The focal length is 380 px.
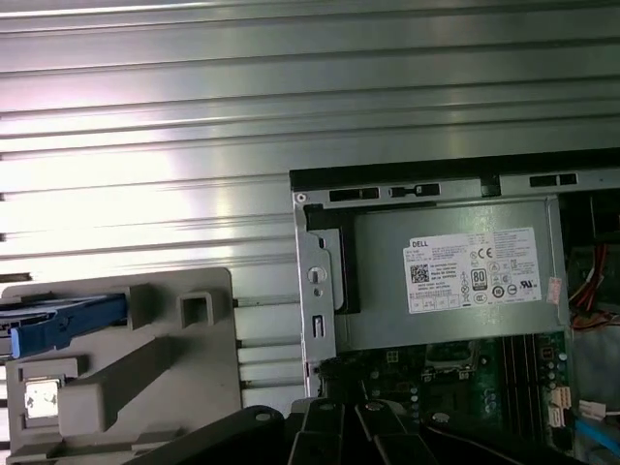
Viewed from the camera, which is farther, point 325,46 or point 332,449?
point 325,46

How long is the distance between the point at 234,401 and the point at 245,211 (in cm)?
18.2

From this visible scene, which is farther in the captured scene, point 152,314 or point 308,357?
point 152,314

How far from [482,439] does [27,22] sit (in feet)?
1.66

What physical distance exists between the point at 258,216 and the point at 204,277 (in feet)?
0.26

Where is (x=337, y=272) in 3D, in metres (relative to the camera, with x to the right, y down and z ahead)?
(0.015, 0.019, 0.204)

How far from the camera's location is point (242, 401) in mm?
369

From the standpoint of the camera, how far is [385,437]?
3.76 inches

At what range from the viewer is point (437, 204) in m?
0.22

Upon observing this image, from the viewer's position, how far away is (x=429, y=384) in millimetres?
354

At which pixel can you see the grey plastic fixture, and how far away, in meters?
(146, 368), 0.305 meters

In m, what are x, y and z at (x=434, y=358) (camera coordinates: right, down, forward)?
(0.115, 0.112, 0.352)

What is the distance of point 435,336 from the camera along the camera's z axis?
0.712 feet

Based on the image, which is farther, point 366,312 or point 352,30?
point 352,30

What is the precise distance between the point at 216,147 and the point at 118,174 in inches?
3.93

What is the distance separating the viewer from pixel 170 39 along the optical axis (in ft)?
1.25

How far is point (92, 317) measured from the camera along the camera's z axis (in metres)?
0.28

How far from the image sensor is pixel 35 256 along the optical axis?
37.0 centimetres
